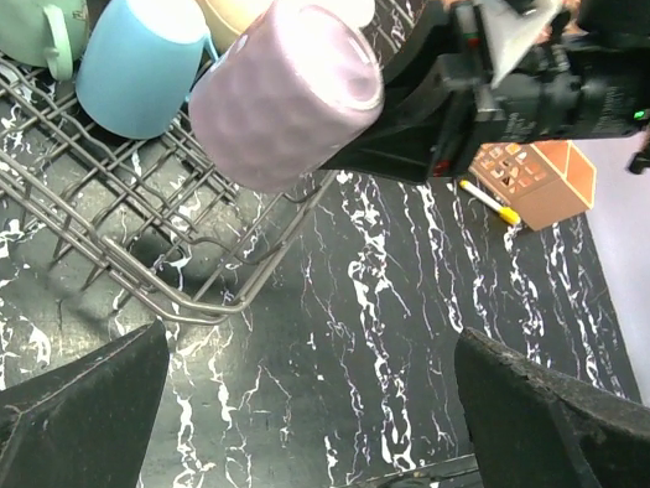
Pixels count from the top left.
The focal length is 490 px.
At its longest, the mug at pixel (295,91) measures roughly 114 mm.
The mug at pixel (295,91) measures 81 mm across.
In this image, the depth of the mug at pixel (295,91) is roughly 245 mm.
